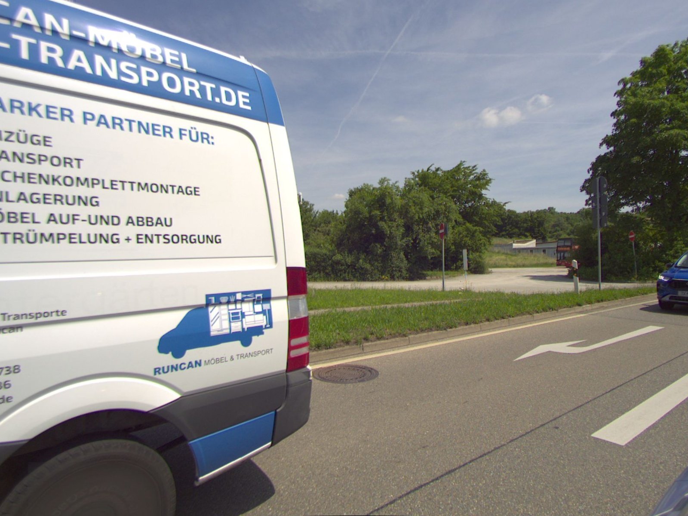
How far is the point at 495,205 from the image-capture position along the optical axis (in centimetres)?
3972

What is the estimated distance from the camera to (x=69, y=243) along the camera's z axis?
1.84 meters

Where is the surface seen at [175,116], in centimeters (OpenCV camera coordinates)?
(-85, -69, 219)

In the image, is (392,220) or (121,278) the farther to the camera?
(392,220)

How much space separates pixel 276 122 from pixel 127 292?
1227 millimetres

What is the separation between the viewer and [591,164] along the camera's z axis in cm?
2659

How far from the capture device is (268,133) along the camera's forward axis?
252 centimetres

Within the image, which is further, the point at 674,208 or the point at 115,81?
the point at 674,208

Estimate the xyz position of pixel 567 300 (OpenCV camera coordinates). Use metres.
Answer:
(5.81, 1.06, 10.90)

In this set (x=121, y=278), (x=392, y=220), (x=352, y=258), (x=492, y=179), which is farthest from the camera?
(x=492, y=179)

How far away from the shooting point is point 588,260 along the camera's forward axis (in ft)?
103

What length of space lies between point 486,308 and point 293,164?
25.1 ft

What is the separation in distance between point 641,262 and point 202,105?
1122 inches

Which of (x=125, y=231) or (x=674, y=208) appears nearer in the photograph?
(x=125, y=231)

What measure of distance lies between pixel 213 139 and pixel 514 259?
73.1 m

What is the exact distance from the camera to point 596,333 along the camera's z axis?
787 cm

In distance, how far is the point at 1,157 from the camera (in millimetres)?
1723

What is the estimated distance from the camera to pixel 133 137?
205cm

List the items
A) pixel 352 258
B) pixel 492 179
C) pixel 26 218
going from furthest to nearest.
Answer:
pixel 492 179
pixel 352 258
pixel 26 218

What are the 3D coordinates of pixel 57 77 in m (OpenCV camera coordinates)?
(-1.22, -0.74, 1.86)

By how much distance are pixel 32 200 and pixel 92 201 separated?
0.20 metres

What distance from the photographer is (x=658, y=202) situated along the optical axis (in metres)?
24.5

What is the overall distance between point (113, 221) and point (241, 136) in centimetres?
81
